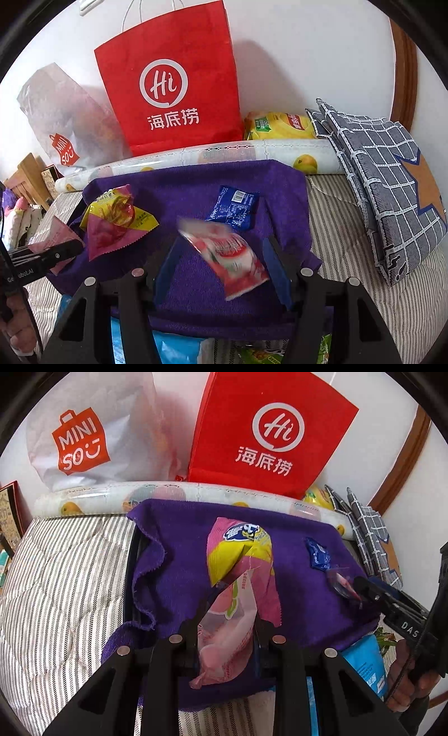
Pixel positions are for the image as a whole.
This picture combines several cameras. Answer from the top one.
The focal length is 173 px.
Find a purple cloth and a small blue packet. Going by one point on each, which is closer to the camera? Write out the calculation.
Purple cloth: at (196, 190), depth ≈ 24.5 cm
Small blue packet: at (233, 207), depth ≈ 20.1 cm
Compare the depths: 20.1 < 24.5
Closer: small blue packet
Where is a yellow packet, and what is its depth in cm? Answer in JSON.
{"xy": [280, 126], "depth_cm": 28.7}
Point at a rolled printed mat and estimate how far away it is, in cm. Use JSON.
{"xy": [238, 156], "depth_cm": 23.9}
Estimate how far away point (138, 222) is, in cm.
20.1
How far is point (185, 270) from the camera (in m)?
0.17
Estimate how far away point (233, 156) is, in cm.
24.0
